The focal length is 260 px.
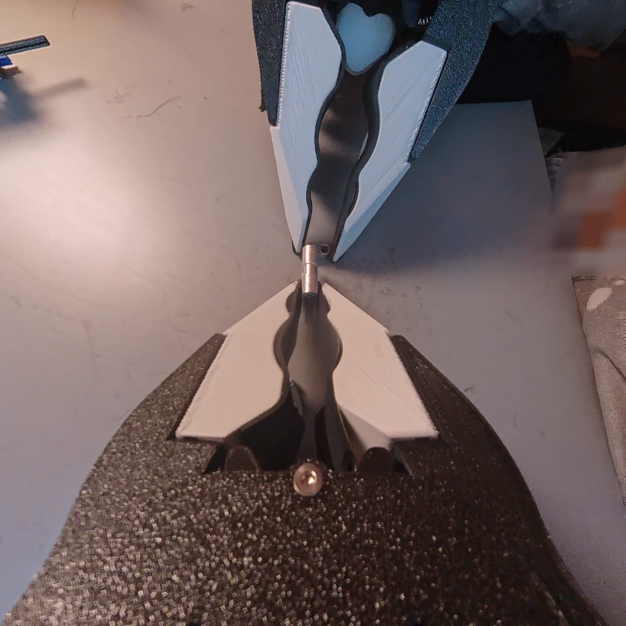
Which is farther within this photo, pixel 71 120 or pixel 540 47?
pixel 540 47

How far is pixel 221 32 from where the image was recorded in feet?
0.652

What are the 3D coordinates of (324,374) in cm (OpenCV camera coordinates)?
(0.7, 3.5, 15.2)

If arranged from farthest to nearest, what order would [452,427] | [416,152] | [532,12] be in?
[532,12]
[416,152]
[452,427]

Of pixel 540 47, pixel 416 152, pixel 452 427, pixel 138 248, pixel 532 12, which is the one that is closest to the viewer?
pixel 452 427

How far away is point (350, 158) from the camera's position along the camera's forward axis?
0.188 m

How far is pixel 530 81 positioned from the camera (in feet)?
0.694

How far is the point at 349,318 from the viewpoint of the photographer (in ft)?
0.348

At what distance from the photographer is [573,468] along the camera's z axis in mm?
158

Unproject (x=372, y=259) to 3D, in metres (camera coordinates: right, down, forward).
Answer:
(0.039, -0.035, 0.172)

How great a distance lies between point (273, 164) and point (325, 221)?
5.4cm

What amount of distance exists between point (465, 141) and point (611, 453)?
0.234 m

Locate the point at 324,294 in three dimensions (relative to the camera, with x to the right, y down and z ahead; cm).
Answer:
(0.5, -0.8, 12.2)

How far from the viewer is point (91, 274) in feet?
0.486

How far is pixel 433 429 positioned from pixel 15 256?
0.218 meters

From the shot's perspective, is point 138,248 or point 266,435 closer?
point 266,435

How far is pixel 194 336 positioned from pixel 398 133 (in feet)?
0.481

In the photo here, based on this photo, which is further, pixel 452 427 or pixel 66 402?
pixel 66 402

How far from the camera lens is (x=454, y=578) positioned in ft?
0.133

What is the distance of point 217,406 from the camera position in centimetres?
7.1

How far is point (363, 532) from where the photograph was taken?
0.045 metres

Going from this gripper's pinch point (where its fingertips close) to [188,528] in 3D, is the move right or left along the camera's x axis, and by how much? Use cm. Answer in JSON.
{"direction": "left", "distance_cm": 2.1}

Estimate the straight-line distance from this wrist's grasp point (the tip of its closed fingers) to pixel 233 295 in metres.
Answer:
0.047

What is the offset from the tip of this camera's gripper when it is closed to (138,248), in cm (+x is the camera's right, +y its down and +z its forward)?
(-10.3, -2.4, 0.2)

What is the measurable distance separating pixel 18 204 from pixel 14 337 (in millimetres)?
78

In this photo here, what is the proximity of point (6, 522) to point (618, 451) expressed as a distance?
326 mm

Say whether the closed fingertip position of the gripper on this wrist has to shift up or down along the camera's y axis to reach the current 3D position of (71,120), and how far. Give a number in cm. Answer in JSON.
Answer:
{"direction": "up", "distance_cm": 10.8}
